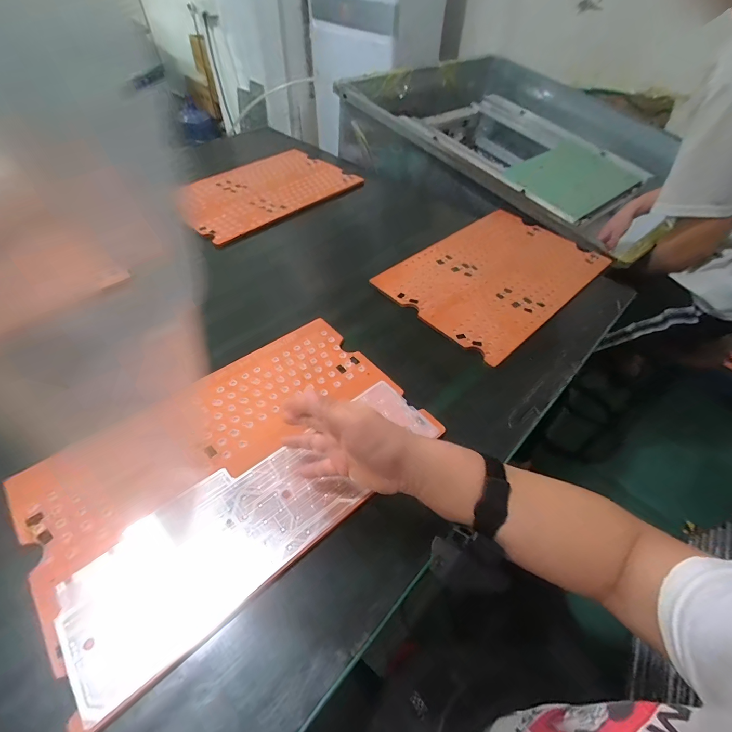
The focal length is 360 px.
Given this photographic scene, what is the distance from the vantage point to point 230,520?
39.2 cm

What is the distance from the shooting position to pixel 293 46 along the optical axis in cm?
168.1

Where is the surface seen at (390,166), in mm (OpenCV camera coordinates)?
(78, -620, 1136)

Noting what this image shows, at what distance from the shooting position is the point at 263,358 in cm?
54.0

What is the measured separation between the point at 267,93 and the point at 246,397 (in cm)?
189.9

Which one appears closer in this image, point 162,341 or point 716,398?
point 162,341

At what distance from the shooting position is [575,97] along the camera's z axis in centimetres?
110.6

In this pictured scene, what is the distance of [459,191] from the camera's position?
3.226 feet

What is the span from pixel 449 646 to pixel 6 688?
0.388 meters

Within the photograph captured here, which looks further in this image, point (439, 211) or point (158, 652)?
point (439, 211)

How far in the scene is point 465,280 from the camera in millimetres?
670

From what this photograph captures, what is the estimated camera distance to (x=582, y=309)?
24.39 inches

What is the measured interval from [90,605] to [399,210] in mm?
1228

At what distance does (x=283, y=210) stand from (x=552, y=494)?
768 mm

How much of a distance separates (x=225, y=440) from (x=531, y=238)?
69.7 centimetres

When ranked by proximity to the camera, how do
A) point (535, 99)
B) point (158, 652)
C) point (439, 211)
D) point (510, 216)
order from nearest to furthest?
point (158, 652) → point (510, 216) → point (439, 211) → point (535, 99)

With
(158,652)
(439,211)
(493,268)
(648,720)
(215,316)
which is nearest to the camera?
(648,720)

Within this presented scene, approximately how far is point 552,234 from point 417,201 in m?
0.519

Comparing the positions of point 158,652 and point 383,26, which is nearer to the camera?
point 158,652

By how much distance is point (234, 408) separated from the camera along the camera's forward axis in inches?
19.14

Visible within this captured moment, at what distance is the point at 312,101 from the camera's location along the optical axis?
1862 millimetres

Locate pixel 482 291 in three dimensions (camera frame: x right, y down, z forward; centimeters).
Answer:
(21.0, -13.4, 65.0)

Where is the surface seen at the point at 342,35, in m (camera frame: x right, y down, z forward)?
(-0.087, -1.274, 1.414)
